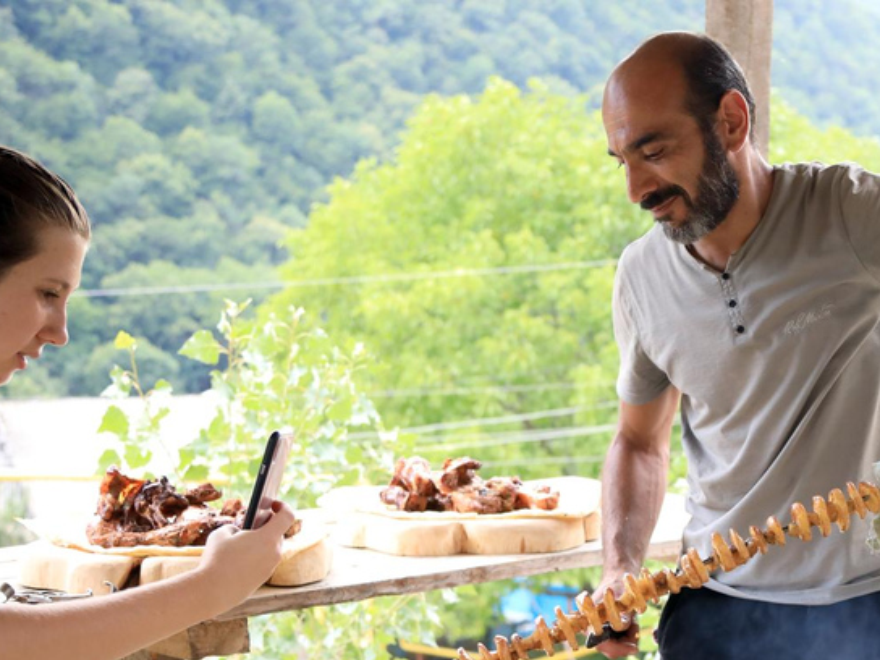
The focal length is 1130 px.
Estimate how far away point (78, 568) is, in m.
2.838
